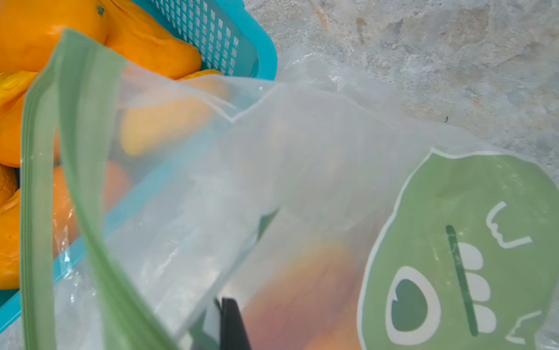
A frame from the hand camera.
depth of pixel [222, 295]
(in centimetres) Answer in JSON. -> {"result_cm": 19}
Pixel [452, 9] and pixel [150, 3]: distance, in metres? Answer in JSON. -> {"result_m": 0.35}
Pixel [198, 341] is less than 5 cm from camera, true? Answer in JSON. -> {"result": false}
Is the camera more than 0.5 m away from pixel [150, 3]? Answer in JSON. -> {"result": false}
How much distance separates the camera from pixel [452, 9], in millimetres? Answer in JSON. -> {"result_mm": 367}
